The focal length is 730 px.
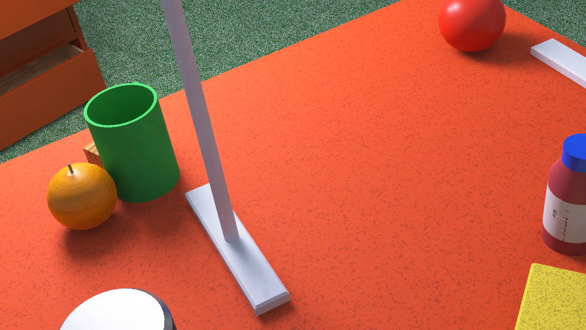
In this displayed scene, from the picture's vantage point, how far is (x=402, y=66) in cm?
81.3

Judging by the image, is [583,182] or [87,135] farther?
[87,135]

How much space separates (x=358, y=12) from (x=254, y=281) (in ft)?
6.143

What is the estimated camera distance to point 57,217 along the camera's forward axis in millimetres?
648

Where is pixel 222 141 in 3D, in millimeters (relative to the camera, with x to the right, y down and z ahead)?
(-73, -24, 751)

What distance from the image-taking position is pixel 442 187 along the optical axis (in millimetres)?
658

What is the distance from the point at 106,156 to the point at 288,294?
0.713ft

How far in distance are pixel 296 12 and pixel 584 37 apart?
2.916 feet

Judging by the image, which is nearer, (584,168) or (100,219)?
(584,168)

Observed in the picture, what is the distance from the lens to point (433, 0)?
36.06 inches

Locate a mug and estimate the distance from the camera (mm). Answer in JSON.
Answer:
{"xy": [133, 142], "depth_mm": 650}

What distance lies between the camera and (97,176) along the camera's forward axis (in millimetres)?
652

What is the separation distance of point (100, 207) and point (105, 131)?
2.66 inches

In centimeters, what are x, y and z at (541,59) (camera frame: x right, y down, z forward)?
(26.6, -11.3, 78.4)

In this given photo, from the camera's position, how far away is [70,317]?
0.453 m

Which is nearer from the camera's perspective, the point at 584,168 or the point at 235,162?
the point at 584,168

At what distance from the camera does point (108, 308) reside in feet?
1.494

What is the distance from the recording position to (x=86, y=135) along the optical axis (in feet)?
2.591
